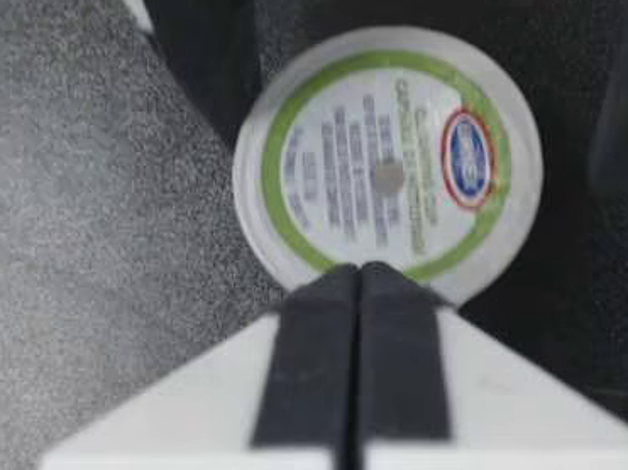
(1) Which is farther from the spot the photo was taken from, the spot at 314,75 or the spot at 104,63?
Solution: the spot at 104,63
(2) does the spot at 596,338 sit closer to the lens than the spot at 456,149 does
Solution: no
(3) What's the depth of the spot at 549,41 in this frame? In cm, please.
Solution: about 22.1 cm
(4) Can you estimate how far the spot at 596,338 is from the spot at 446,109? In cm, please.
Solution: about 5.9 cm
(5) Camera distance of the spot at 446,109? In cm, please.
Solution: about 17.2 cm
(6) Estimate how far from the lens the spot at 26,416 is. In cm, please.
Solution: about 21.1 cm
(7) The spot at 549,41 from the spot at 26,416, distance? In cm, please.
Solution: about 12.9 cm
